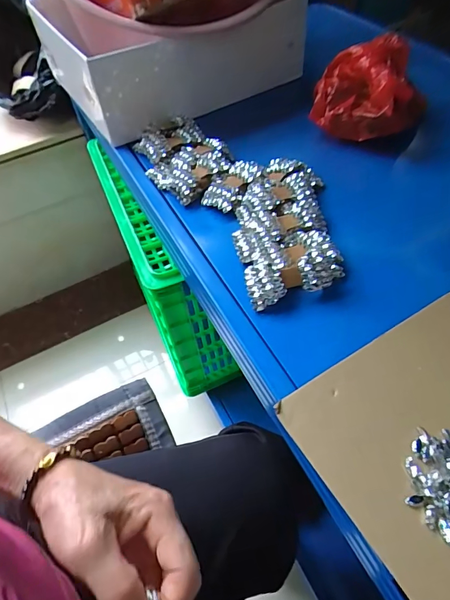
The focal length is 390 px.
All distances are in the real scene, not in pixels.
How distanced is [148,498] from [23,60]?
1.21 m

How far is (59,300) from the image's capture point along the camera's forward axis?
50.89 inches

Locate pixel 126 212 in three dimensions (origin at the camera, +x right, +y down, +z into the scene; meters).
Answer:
(-0.175, -0.157, 0.704)

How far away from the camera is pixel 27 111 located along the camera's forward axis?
36.23 inches

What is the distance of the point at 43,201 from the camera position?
3.554ft

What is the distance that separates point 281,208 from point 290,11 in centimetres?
37.0

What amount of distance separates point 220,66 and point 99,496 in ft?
2.08

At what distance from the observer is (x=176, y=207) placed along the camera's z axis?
1.632ft

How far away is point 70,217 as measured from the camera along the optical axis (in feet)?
3.79

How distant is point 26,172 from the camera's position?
99.3cm

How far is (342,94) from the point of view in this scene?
55.6 centimetres

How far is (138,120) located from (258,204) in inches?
16.23

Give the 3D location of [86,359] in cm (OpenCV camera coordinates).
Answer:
(-40.4, 17.2, 115.0)

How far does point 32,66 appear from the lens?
1.03 m

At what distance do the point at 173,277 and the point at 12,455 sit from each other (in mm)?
374

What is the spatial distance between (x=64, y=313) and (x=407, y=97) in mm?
1092

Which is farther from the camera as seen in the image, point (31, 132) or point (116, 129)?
point (31, 132)

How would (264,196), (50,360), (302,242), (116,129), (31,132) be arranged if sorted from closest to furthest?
(302,242)
(264,196)
(116,129)
(31,132)
(50,360)

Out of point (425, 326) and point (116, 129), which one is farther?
point (116, 129)

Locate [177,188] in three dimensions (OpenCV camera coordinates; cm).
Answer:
(-6.0, -14.0, 49.2)

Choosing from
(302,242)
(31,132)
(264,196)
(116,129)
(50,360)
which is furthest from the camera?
(50,360)

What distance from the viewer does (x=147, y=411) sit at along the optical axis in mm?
505

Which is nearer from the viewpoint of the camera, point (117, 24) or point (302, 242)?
point (302, 242)
